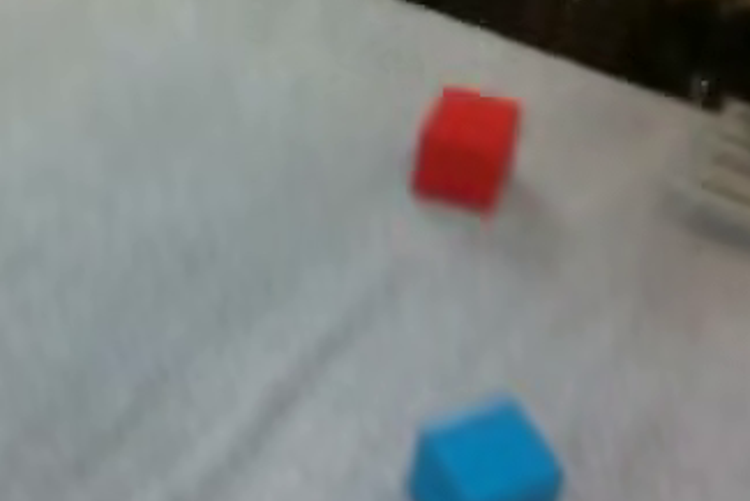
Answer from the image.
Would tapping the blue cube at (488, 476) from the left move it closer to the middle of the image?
No.

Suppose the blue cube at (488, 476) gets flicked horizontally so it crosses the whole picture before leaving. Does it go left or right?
Left.

